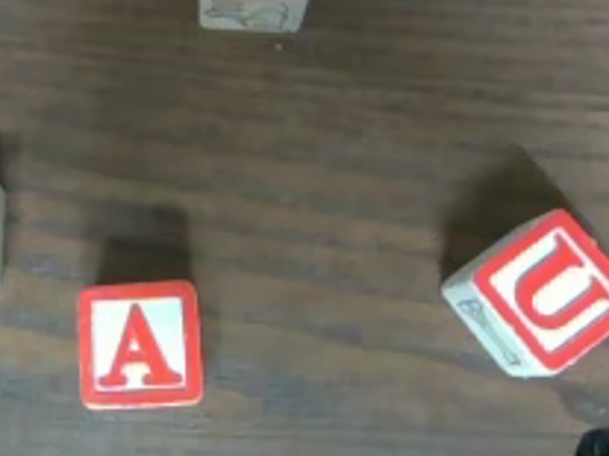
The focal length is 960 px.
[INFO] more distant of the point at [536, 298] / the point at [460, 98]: point at [460, 98]
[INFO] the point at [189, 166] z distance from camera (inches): 10.9
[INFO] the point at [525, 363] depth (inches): 10.1
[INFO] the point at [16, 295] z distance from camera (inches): 10.5
